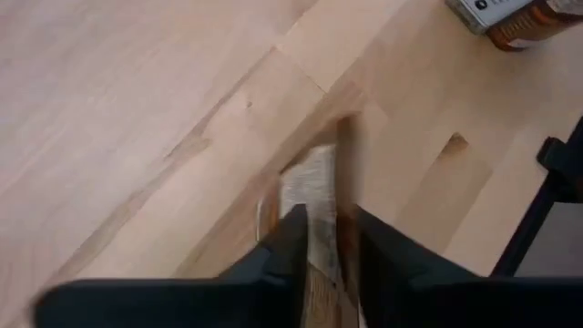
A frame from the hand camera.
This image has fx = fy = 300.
Distance between the labelled jar at (528, 27) and the spot at (398, 102) please
No need to be exact.
Answer:
It's about 111 mm.
How far does the camera sit from the spot at (398, 102)? No need to be exact.
Answer:
Maybe 214 mm.
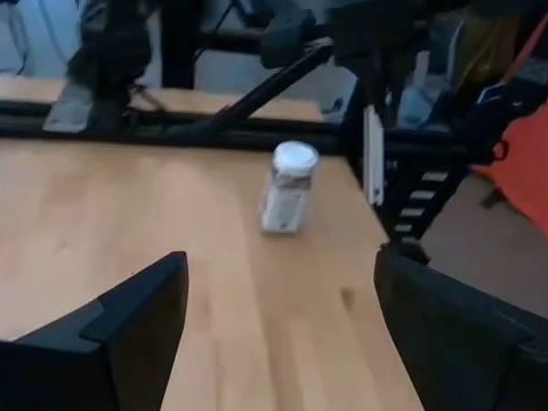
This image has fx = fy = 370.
Distance between the spot at (452, 79) and the jar at (290, 187) please
No need to be exact.
Answer:
It's about 1902 mm.
How far does the camera sit from the jar at (290, 187)? No need to be exact.
Answer:
Maybe 393 mm.
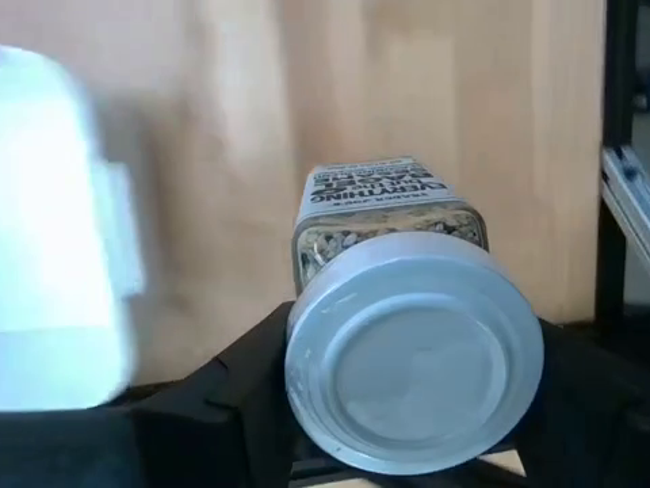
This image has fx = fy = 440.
Distance between the white-capped spice jar at (390, 222) and the white cap at (413, 355) please
No need to be exact.
Answer:
It's about 28 mm.
How far does the camera sit from the white cap at (413, 355)? No need to be exact.
Answer:
Maybe 73 mm.
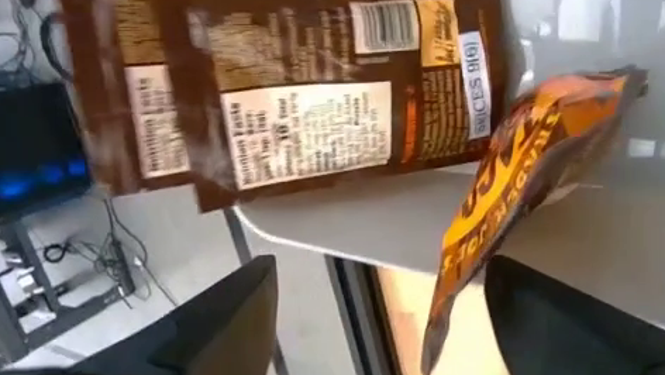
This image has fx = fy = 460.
Distance between the orange packet at (513, 188) and the spot at (557, 20) please
No need to be exact.
Answer:
It's about 96 mm.
How far does the camera sit from the dark-brown packet at (303, 75)? No need to be exact.
Answer:
Maybe 160 mm.
